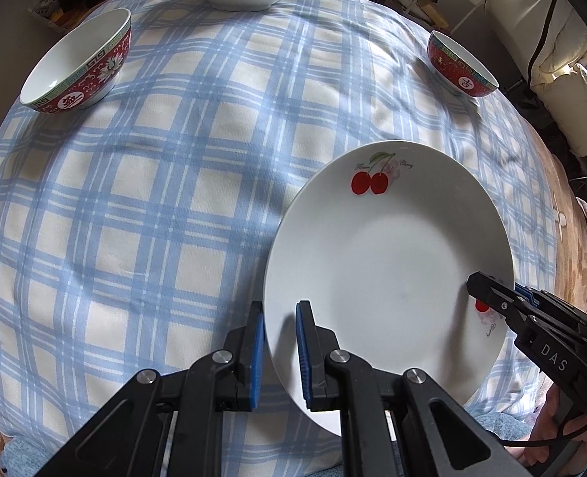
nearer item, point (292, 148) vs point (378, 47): point (292, 148)
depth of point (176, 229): 14.2 cm
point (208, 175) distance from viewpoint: 15.0 cm
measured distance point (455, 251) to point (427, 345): 7.4 cm
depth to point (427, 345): 14.8 cm
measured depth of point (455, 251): 16.3 cm
